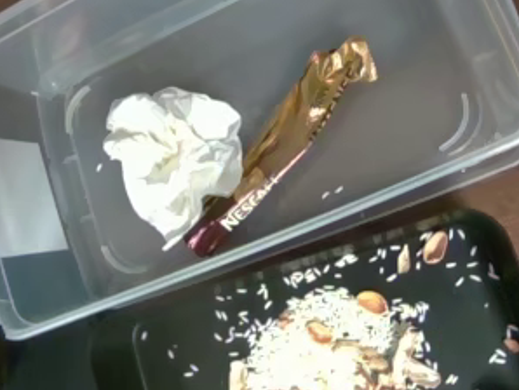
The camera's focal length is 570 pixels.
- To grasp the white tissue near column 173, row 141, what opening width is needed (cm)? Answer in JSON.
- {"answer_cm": 8.4}
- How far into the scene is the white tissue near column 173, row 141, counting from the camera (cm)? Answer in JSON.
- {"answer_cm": 35.5}
